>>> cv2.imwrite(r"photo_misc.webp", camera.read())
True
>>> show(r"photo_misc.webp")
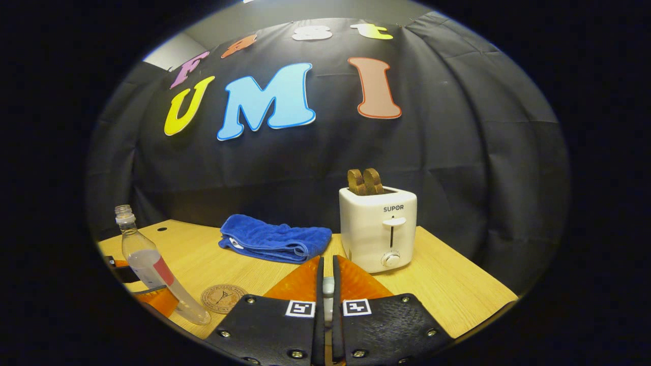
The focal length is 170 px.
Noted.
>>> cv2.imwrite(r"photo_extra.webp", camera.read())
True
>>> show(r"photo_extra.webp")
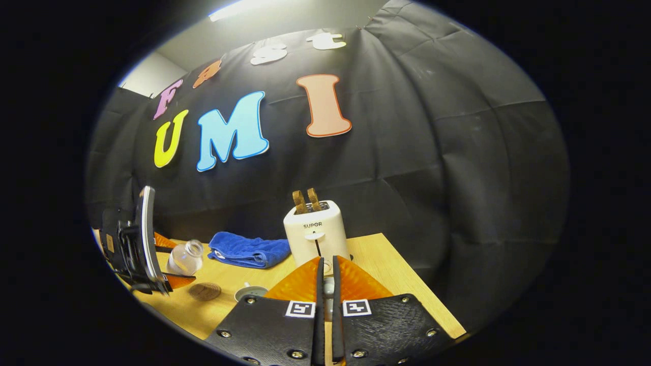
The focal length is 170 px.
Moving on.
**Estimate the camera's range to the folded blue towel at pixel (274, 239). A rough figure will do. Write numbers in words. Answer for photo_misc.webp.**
thirty-nine centimetres

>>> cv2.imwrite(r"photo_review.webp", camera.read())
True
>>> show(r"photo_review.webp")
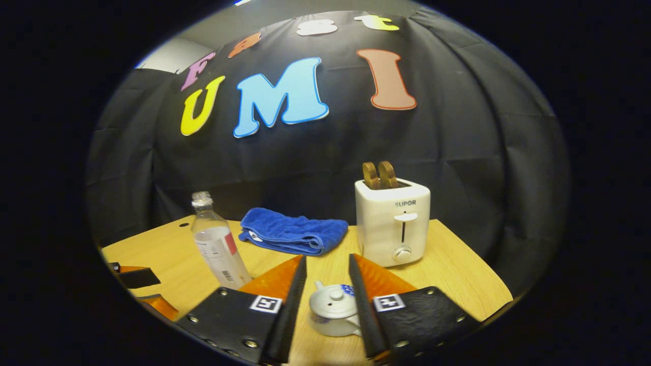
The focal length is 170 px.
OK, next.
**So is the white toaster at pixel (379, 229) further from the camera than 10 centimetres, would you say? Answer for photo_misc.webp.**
yes

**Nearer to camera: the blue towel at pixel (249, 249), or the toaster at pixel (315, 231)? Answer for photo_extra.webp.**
the toaster

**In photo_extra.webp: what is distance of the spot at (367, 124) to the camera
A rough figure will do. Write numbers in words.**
fifty-four centimetres

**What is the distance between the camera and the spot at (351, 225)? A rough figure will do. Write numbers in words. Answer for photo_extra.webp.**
fifty-five centimetres

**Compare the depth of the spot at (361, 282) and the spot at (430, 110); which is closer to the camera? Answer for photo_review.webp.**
the spot at (361, 282)

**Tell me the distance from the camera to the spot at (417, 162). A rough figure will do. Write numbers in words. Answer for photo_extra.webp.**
forty-five centimetres

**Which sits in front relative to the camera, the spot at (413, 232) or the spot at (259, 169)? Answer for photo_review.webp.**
the spot at (413, 232)

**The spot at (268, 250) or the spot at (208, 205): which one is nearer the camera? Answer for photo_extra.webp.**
the spot at (268, 250)

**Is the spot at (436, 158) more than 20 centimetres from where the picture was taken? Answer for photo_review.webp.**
yes

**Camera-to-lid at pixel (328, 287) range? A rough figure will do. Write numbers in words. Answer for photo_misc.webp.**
nine centimetres

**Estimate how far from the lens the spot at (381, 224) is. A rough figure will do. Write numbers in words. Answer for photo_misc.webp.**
twenty-four centimetres

